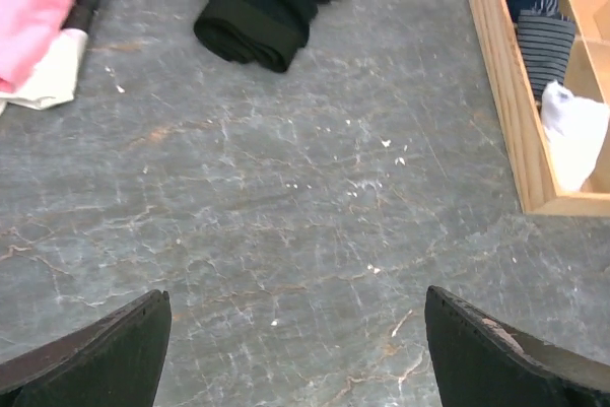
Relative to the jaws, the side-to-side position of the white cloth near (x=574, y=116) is 28 cm to the right.
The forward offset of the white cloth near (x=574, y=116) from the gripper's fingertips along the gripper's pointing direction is 30 cm.
